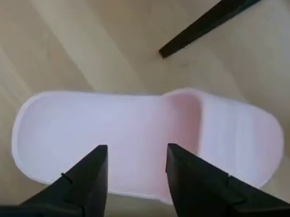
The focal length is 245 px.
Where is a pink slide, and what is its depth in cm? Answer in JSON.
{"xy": [150, 153], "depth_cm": 23.4}
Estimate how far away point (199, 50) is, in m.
0.285
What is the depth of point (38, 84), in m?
0.233
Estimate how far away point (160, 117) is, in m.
0.243
